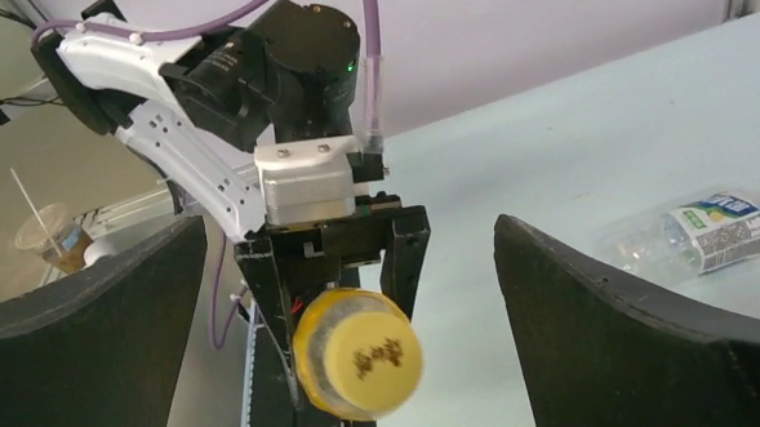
1. Give the straight-line distance between the yellow cap at (x=374, y=350) and the tool tip. [centimetres]
4.4
